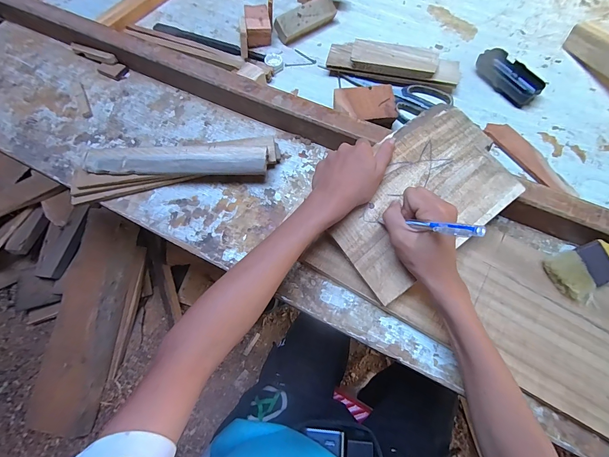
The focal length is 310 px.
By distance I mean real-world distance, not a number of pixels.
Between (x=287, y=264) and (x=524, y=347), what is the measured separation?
0.273 metres

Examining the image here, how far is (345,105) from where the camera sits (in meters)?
0.465

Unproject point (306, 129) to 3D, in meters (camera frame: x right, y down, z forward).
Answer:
(0.003, -0.144, 0.458)

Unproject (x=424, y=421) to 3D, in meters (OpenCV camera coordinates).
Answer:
(0.182, 0.291, 0.464)

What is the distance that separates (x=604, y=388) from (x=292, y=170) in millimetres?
440

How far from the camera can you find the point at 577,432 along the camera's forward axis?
311 millimetres

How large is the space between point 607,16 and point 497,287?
62.9 centimetres

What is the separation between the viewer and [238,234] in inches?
16.73

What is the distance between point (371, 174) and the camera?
357mm

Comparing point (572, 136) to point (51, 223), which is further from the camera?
point (51, 223)

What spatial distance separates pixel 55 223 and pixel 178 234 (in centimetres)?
101.9

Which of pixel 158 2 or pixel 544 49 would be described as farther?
pixel 158 2

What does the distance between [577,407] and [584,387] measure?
2.2cm

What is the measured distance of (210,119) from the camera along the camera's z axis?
0.510 metres

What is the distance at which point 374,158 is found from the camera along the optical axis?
1.194 feet

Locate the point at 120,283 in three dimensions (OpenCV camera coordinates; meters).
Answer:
(-0.595, 0.177, 1.028)

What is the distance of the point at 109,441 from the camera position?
0.206 m

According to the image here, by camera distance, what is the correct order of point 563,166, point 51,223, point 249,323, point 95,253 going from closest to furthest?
point 249,323 < point 563,166 < point 95,253 < point 51,223

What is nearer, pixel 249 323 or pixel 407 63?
pixel 249 323

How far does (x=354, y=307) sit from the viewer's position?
378mm

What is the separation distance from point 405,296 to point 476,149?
201 millimetres

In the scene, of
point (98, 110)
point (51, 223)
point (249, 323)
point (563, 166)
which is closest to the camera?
point (249, 323)

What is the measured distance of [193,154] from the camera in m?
0.433
